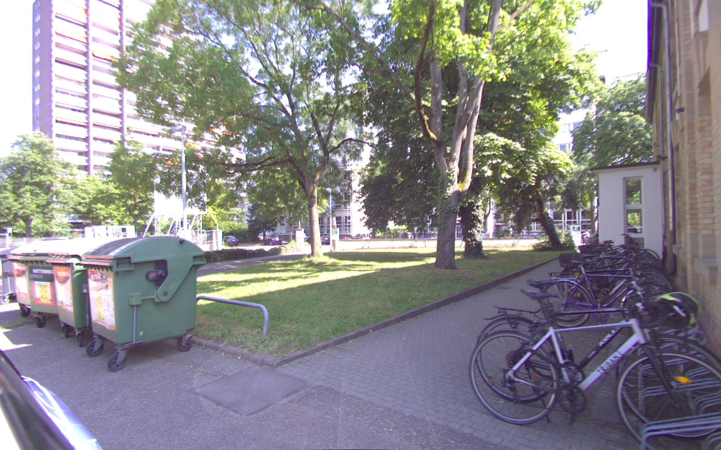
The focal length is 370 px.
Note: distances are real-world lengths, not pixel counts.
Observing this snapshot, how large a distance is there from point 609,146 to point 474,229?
21.4 metres

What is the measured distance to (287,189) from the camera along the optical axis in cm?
2085

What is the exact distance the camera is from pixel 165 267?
438 centimetres

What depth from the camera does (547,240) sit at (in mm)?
27985

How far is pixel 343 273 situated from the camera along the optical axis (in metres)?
12.2

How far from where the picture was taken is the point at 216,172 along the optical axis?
1520 centimetres

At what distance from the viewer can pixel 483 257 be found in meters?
17.5

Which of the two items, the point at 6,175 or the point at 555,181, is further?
the point at 6,175

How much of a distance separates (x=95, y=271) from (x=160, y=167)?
1049cm

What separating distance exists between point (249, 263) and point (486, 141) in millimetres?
12430

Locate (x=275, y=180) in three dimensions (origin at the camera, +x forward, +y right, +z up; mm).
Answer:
(23597, -4993, 2668)

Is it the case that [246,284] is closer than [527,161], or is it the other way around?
[246,284]

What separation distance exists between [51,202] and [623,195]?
49.6 meters

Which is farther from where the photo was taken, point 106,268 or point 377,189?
point 377,189

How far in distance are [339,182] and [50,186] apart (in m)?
36.6

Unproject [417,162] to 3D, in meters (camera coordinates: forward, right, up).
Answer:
(17.10, 2.87, 2.72)

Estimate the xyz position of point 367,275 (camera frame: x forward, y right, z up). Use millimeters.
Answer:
(11029, 355, -1484)

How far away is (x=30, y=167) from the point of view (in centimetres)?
4128

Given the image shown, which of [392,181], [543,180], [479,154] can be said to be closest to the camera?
[479,154]

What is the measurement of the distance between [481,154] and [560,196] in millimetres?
9694

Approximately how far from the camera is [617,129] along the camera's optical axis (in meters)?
28.7

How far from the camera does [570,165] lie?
19.8 meters

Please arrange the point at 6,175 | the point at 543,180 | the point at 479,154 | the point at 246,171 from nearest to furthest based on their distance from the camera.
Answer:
the point at 479,154, the point at 246,171, the point at 543,180, the point at 6,175
